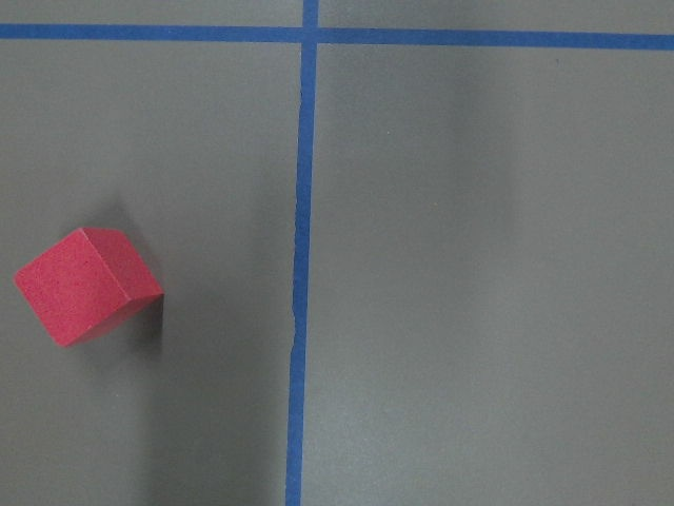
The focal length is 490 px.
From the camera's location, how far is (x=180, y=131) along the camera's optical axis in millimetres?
324

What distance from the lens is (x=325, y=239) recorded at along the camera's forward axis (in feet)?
1.06

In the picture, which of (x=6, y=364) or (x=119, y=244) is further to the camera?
(x=6, y=364)

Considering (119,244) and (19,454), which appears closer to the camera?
(119,244)

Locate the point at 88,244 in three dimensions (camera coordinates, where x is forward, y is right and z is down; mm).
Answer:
(276, -141, -4)

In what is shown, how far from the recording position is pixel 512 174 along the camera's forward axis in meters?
0.32

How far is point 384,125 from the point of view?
32.0 centimetres

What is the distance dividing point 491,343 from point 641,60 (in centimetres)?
20.9

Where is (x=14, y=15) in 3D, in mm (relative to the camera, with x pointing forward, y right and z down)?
(324, -217, -159)

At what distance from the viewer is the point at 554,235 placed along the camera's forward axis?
0.32m

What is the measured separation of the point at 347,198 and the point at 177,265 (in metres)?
0.12

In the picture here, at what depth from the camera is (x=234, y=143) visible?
0.32m

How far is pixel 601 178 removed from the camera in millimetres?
318

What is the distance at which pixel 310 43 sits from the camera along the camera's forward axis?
320mm

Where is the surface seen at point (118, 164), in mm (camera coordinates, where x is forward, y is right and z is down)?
(326, -147, -58)

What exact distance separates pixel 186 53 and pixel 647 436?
1.300 feet

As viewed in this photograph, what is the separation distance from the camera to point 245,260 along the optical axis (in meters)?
0.32

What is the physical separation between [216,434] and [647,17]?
396 mm

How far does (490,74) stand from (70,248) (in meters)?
0.28

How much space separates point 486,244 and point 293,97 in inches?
6.29
